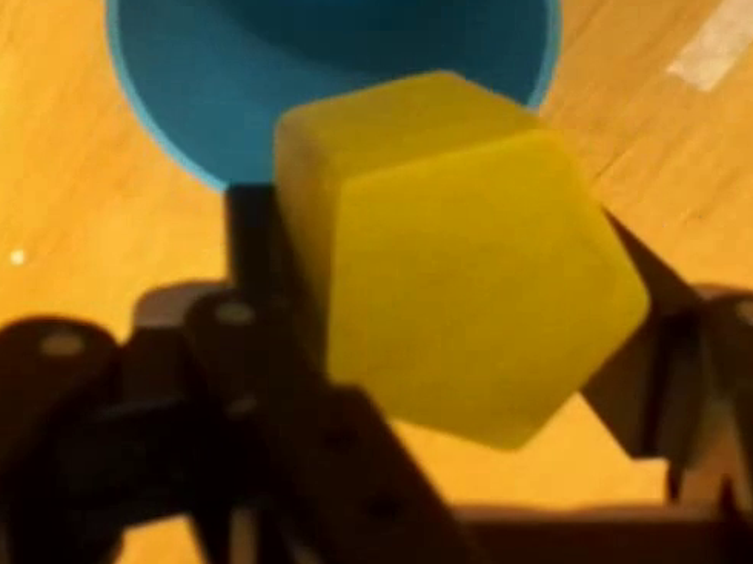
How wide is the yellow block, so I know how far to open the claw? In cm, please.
3.5

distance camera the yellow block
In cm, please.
13.0

